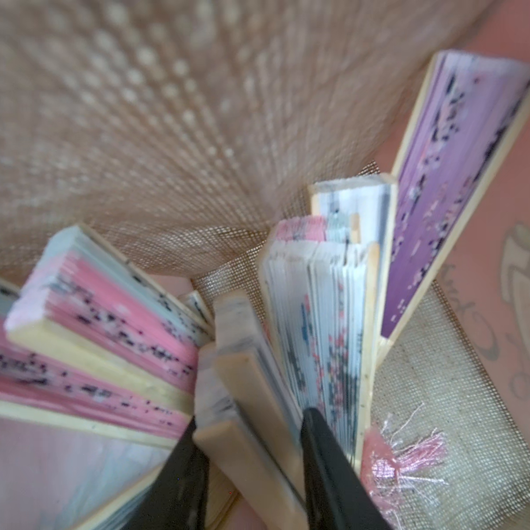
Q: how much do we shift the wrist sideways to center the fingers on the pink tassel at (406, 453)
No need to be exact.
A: 99 mm to the right
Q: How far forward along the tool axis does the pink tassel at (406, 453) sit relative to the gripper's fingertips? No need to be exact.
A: 57 mm
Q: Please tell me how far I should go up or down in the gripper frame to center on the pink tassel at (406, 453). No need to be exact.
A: 101 mm down
